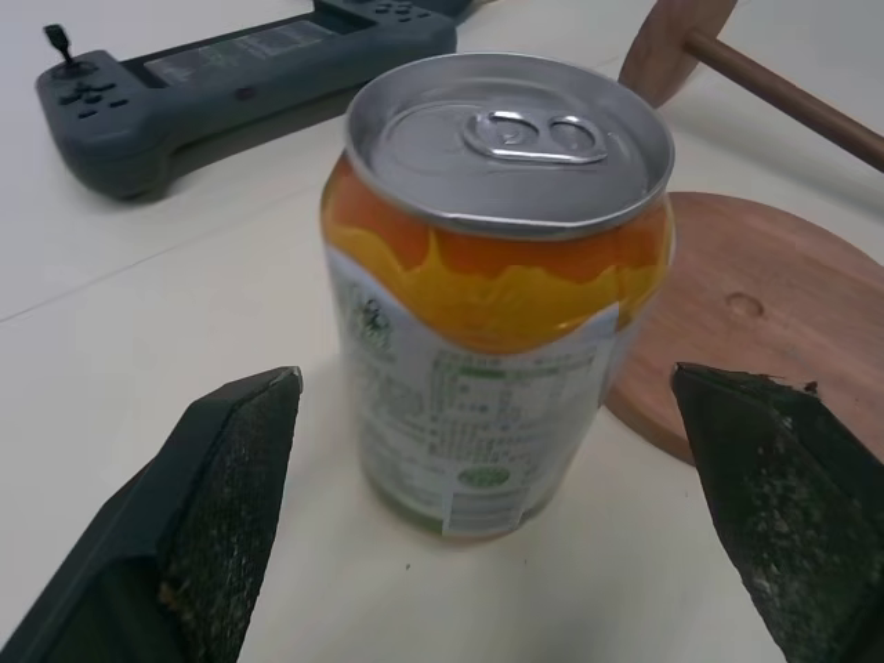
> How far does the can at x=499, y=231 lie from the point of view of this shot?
Approx. 8.1 cm.
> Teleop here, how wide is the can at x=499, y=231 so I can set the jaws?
Approx. 5.9 cm.
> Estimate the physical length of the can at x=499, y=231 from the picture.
Approx. 11.9 cm.
